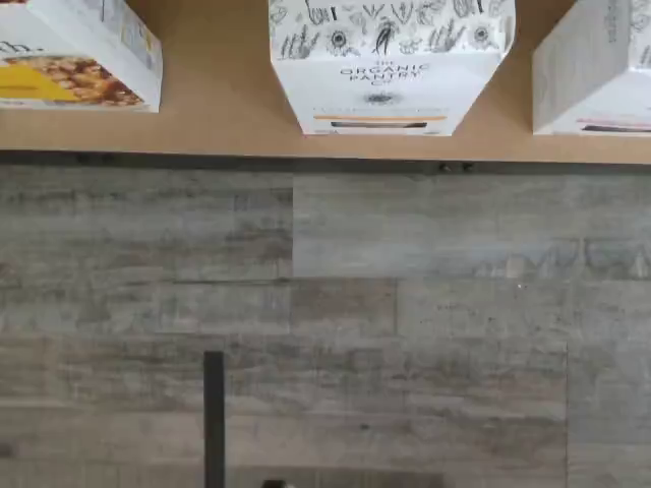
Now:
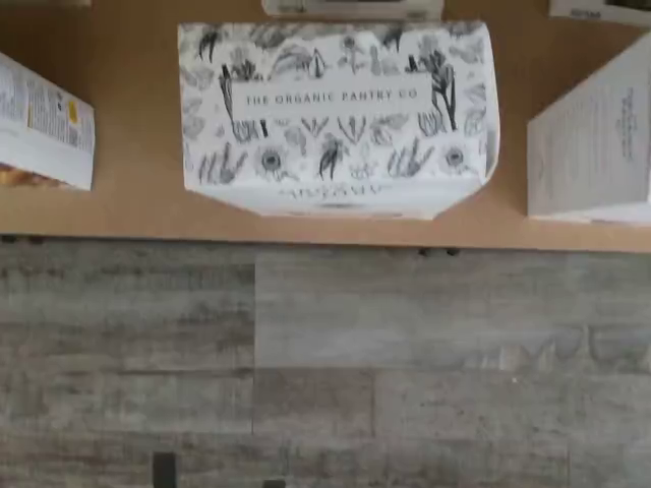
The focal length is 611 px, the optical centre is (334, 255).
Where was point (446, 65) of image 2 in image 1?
out of view
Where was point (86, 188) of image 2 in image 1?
[156, 111]
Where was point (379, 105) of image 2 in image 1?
out of view
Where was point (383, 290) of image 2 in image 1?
[405, 209]
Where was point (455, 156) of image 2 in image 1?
[481, 33]
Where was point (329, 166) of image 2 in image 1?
[383, 42]
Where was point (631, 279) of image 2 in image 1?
[621, 197]
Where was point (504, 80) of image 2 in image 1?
hidden
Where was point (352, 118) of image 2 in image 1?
[402, 4]
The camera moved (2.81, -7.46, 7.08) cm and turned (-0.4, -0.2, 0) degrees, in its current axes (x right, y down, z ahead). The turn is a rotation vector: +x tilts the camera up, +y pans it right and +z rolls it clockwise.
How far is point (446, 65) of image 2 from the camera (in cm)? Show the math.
Match in image 1: out of view, so can't triangulate
Depth ≈ 22.9 cm
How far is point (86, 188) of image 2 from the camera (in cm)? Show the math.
Match in image 1: (156, 111)
Lens distortion: small
With the camera's turn undone = (156, 111) rotated by (0.4, 0.2, 0) degrees = (158, 107)
Shift in y = 107 − 188 = -81 px
Pixels from centre = 107 − 255 = -148 px
Depth = (focal length × move down − pixels from centre × move ahead) / shift = (611 × (-7.46) − (-148) × 7.08) / (-81) = (-4558.06 − (-1047.84)) / (-81) = -3510.22 / (-81) = 43.3 cm
